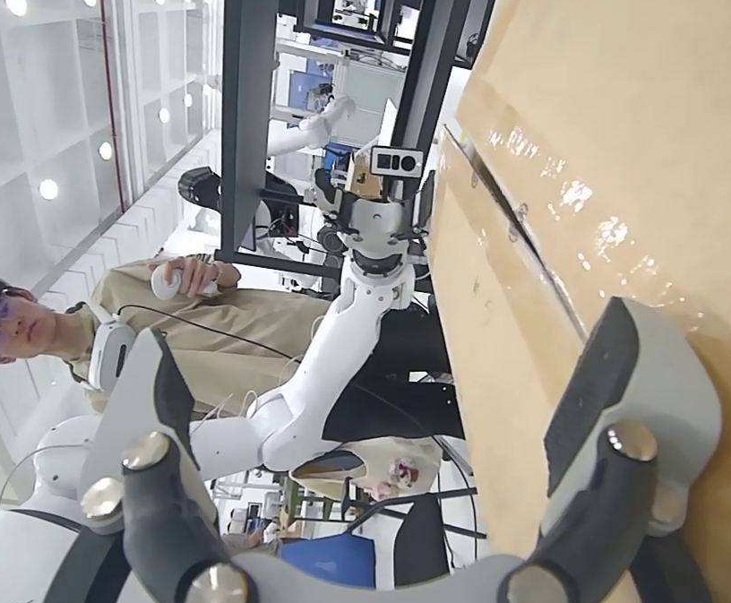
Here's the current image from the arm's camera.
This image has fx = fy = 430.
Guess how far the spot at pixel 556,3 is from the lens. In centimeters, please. 17.3
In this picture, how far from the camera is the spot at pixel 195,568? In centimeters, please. 6.5
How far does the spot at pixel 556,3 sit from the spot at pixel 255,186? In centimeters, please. 85.1
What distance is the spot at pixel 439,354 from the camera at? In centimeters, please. 103.1
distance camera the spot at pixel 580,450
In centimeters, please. 7.6
